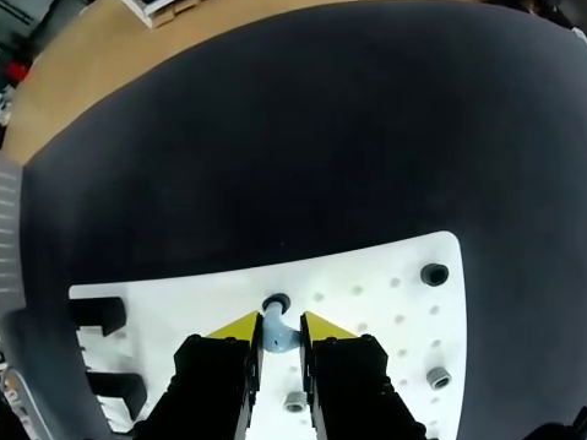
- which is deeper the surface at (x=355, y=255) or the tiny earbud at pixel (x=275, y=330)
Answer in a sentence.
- Measured from the camera, the farther of the surface at (x=355, y=255) and the tiny earbud at pixel (x=275, y=330) is the surface at (x=355, y=255).
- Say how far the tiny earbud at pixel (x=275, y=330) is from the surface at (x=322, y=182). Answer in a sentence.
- Going straight from the tiny earbud at pixel (x=275, y=330) to the surface at (x=322, y=182) covers 7.9 centimetres.
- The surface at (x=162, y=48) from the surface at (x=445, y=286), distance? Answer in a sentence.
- The distance separating the surface at (x=162, y=48) and the surface at (x=445, y=286) is roughly 169.2 centimetres.
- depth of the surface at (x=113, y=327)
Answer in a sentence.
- Relative to the camera, the surface at (x=113, y=327) sits at a depth of 12.9 centimetres.
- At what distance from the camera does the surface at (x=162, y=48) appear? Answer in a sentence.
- The surface at (x=162, y=48) lies at roughly 113.7 centimetres from the camera.
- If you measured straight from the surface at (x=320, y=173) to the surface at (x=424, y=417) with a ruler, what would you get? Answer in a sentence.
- distance from the surface at (x=320, y=173) to the surface at (x=424, y=417) is roughly 16.1 centimetres
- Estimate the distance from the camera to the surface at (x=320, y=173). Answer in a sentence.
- From the viewpoint of this photo, the surface at (x=320, y=173) is 13.9 centimetres away.
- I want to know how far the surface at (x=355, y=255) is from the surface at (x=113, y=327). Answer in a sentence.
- In the real scene, the surface at (x=355, y=255) and the surface at (x=113, y=327) are separated by 15.8 centimetres, point to point.
